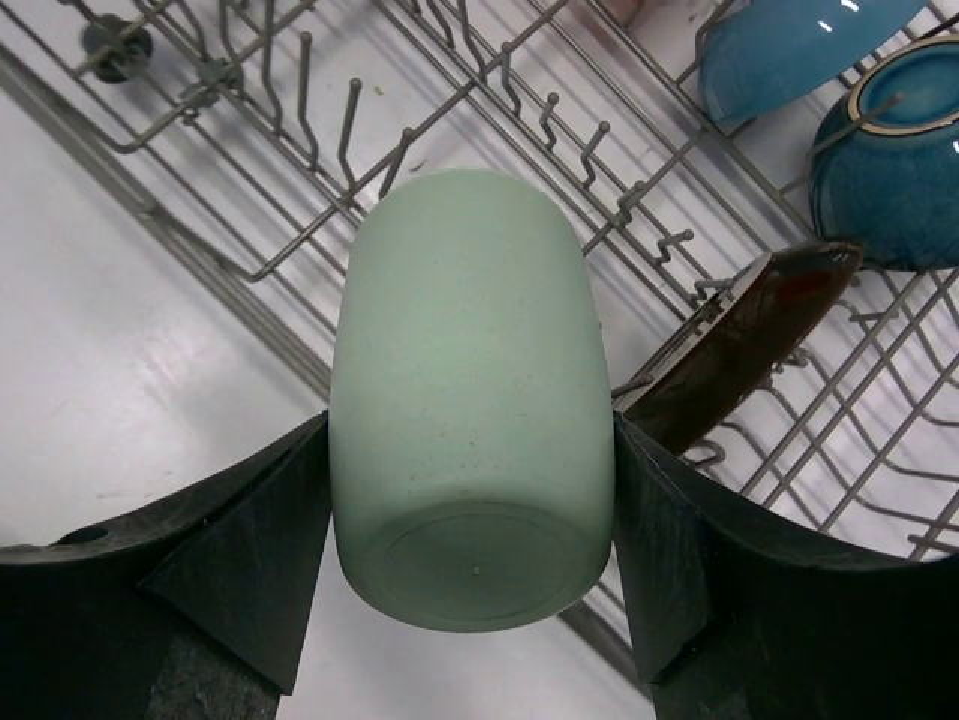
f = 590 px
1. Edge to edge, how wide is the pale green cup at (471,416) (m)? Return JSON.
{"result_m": 0.060}
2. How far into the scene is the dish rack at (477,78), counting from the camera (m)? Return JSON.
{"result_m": 0.328}
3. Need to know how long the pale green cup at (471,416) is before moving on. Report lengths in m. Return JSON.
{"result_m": 0.113}
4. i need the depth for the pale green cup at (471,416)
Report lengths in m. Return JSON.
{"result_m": 0.108}
